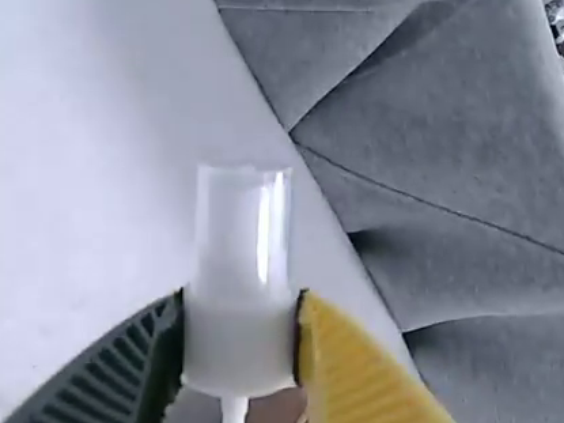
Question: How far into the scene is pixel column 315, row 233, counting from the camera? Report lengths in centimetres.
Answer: Estimated at 45.0 centimetres.

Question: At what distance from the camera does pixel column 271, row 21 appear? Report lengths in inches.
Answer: 15.7 inches from the camera.

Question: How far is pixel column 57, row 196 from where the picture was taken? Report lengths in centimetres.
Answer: Approximately 27.7 centimetres.

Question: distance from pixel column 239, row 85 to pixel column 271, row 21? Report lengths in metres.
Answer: I get 0.052 metres.

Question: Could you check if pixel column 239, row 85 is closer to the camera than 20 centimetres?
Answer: nope

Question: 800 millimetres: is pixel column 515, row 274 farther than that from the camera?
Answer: nope

